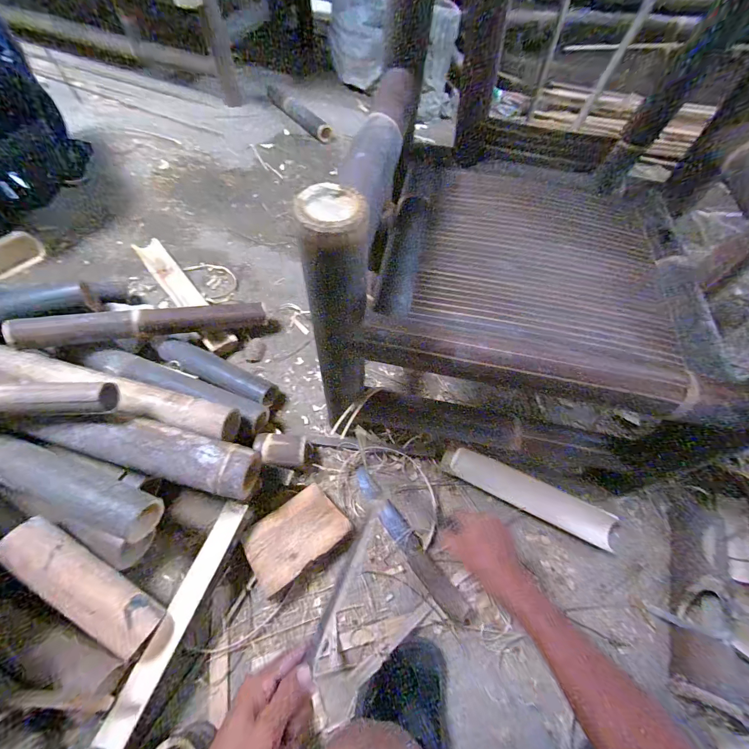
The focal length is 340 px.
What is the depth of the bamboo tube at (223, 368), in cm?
77.4
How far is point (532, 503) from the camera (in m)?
0.663
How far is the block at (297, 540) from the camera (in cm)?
61.1
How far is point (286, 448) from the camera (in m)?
0.656
